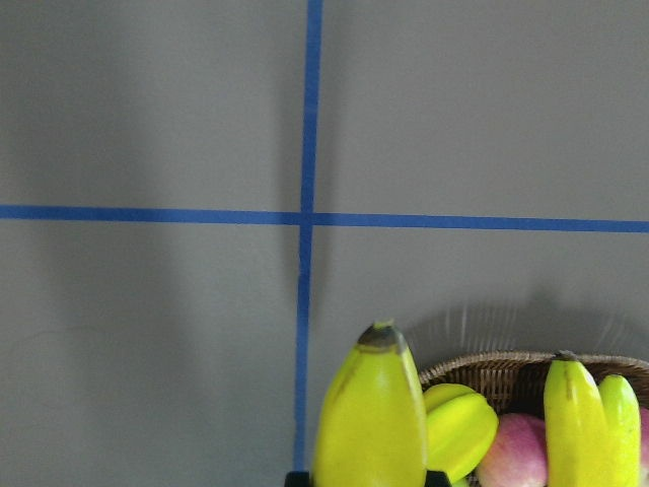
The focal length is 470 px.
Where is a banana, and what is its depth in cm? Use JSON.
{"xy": [370, 441], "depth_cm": 15.2}
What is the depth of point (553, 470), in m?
0.341
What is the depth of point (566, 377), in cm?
34.5
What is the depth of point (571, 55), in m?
0.340
